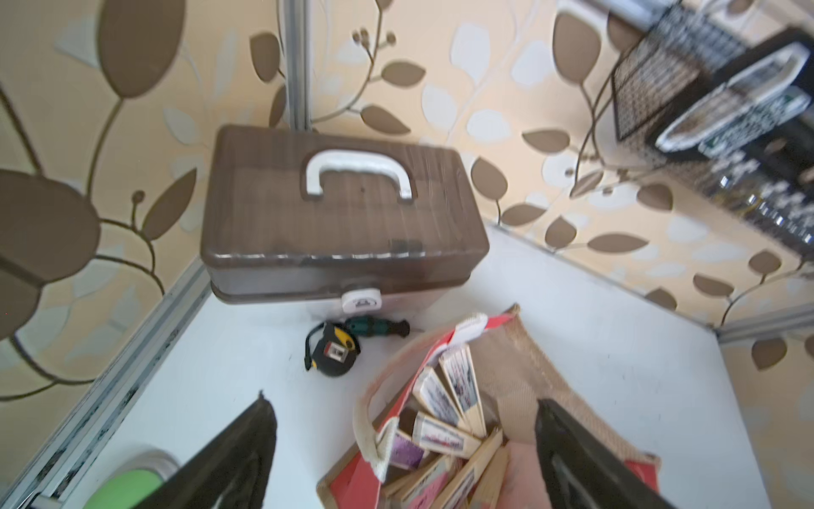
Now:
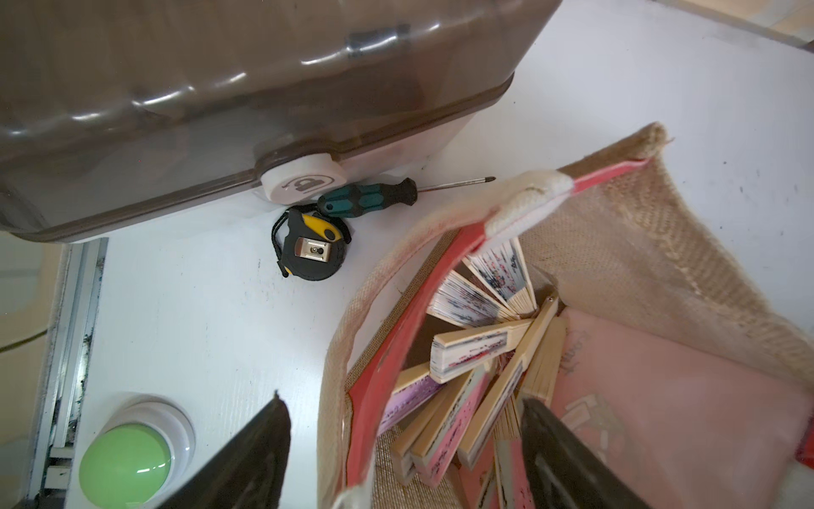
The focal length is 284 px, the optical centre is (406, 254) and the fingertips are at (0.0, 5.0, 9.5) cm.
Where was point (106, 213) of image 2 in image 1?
[258, 294]
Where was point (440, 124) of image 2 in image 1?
[428, 291]
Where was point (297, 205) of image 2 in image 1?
[332, 321]
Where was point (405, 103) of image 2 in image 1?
[414, 276]
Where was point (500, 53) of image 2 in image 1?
[463, 266]
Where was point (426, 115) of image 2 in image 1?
[422, 284]
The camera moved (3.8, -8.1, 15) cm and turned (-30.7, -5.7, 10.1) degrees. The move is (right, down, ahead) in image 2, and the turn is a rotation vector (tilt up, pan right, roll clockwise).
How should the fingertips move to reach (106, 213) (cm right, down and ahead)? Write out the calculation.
In image 1: (258, 294)
Lens distortion: small
With the camera's turn undone = (258, 294) rotated by (30.7, 5.7, -10.1) degrees = (282, 162)
Parallax in x = 282 - 106 = 176 px
Pixels from centre = 282 - 406 = -124 px
Depth = (focal length * move right - pixels from centre * move ahead) / parallax = (284 * 3.8 - (-124) * 15) / 176 = (1079.2 - (-1860)) / 176 = 2939.2 / 176 = 16.7 cm
Right of the camera = (x - centre x) * depth / focal length = (106 - 406) * 16.7 / 284 = -17.6 cm
Down from the camera = (y - centre y) * depth / focal length = (213 - 254) * 16.7 / 284 = -2.4 cm
Offset = (right, down, depth) - fingertips = (-17.6, -2.4, 16.7) - (0.0, 5.0, 9.5) = (-17.6, -7.4, 7.2) cm
If I closed now, would that point be between the fingertips? no
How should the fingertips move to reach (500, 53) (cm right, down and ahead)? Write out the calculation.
In image 1: (463, 266)
Lens distortion: small, but non-square pixels can throw off triangulation
Estimated depth ~ 15.3 cm
Right of the camera ~ 5.1 cm
Down from the camera ~ -10.1 cm
Offset = (right, down, depth) - fingertips = (5.1, -10.1, 15.3) - (0.0, 5.0, 9.5) = (5.1, -15.1, 5.8) cm
If I closed now, would that point be between the fingertips? no
